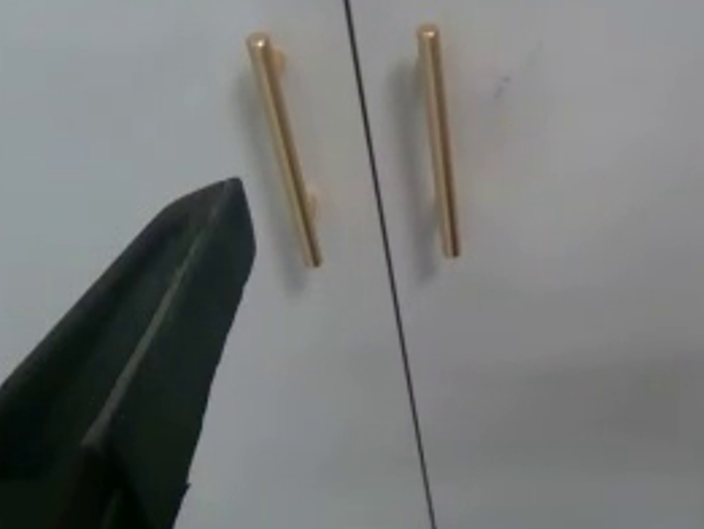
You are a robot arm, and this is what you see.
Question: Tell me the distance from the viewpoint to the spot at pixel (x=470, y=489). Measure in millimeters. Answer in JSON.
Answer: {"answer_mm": 715}

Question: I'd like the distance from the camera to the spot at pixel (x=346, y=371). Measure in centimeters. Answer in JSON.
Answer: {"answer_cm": 60}

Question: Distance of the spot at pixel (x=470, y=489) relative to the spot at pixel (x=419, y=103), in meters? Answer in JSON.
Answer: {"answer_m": 0.38}

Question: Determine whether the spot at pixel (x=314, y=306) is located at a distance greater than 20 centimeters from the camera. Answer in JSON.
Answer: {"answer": true}

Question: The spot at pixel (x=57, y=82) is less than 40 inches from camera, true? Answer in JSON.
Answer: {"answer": true}

